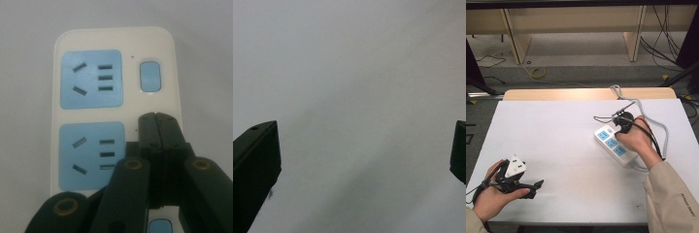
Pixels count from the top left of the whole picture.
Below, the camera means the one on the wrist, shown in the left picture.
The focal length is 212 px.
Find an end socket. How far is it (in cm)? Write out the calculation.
Position in the image: (91, 78)
Endpoints: (60, 80), (121, 78)
Span in the image = √((121 - 60)² + (80 - 78)²) = 61 px
Physical span ≈ 3.4 cm
Distance = focal length × physical span / span in the image = 212 × 3.4 / 61 = 11.8 cm
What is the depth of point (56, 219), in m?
0.05
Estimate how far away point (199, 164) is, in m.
0.07
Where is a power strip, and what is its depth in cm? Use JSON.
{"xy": [91, 41], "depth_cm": 12.4}
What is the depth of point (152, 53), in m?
0.12
